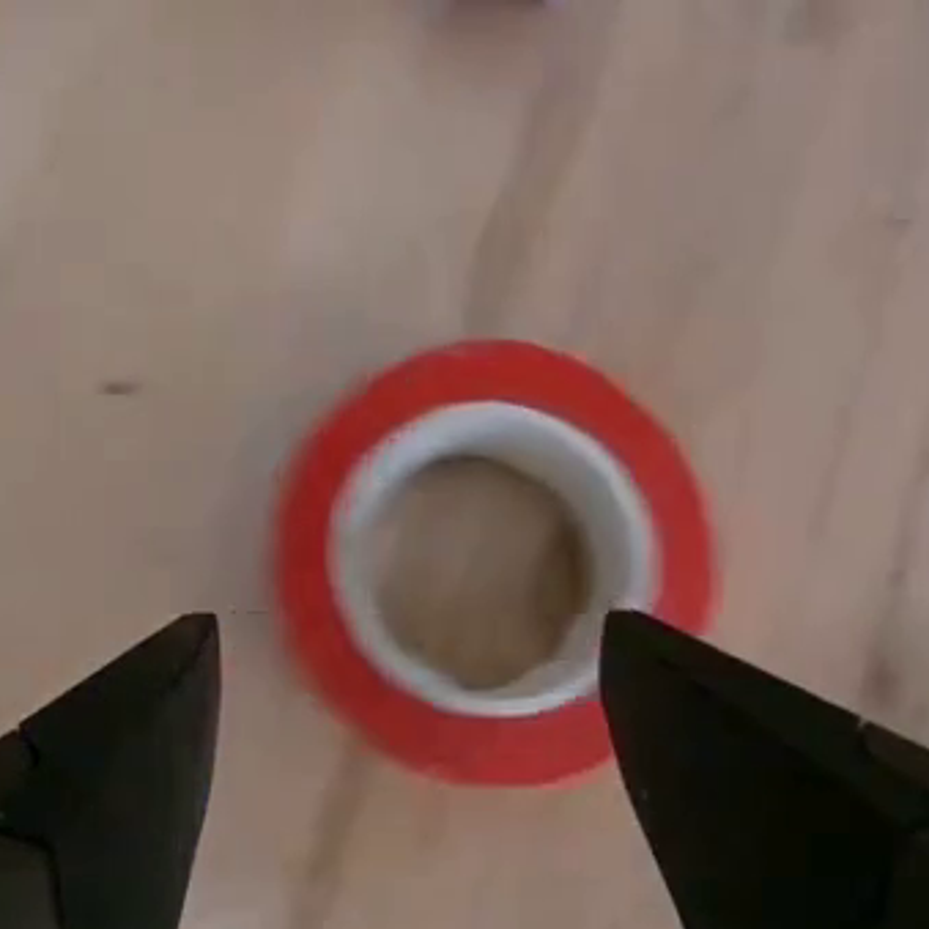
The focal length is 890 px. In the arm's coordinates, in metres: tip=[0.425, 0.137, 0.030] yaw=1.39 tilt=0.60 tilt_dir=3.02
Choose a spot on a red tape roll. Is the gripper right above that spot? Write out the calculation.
Red tape roll: pixel (538, 749)
Where the gripper would land: (416, 648)
Offset right in the picture ≈ 0.017 m
Offset up in the picture ≈ -0.013 m
Picture right, in the arm's axes = (cos(yaw), sin(yaw)) = (cos(1.39), sin(1.39)) = (0.180, 0.984)
Picture up, in the arm's axes = (-sin(yaw), cos(yaw)) = (-0.984, 0.180)
Move = offset right × picture right + offset up × picture up = 0.017 × (0.180, 0.984) + (-0.013) × (-0.984, 0.180) = (0.016, 0.014) m
Goal = tip + move = (0.425, 0.137) + (0.016, 0.014) = (0.441, 0.151) m
Length of the move = √(0.016² + 0.014²) = 0.021 m
Lined up (within 0.02 m)? 0.021 ≥ 0.02, so no
